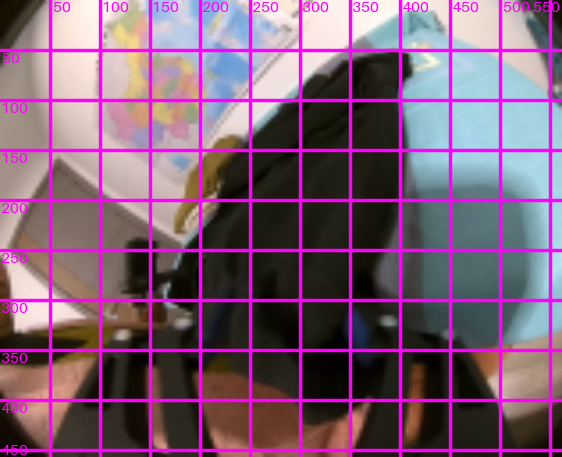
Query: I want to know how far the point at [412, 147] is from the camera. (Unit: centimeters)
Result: The point at [412, 147] appears at a camera distance of 13.4 cm.
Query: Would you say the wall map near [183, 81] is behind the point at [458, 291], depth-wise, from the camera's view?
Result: yes
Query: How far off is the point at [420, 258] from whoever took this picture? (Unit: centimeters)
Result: Seen from the camera, the point at [420, 258] lies at a depth of 9.9 cm.
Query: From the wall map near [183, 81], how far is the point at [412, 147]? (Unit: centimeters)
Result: The actual distance between the wall map near [183, 81] and the point at [412, 147] is close to 69.9 cm.
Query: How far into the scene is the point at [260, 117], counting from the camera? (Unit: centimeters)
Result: The point at [260, 117] appears at a camera distance of 59.4 cm.
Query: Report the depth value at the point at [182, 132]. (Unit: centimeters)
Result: Along the camera's viewing axis, the point at [182, 132] is 71.4 cm out.
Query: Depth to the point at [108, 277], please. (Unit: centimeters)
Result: The point at [108, 277] lies at roughly 120.5 cm from the camera.
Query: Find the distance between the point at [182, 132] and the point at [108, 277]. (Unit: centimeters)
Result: The distance from the point at [182, 132] to the point at [108, 277] is 127.6 cm.
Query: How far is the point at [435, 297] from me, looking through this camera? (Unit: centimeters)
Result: The point at [435, 297] is at a depth of 8.4 cm.
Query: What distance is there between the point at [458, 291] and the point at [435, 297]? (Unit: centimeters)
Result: The point at [435, 297] lies at a distance from the point at [458, 291] of about 1.3 cm.
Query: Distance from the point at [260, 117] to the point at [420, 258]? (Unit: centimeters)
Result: distance from the point at [420, 258] to the point at [260, 117] is roughly 62.4 cm
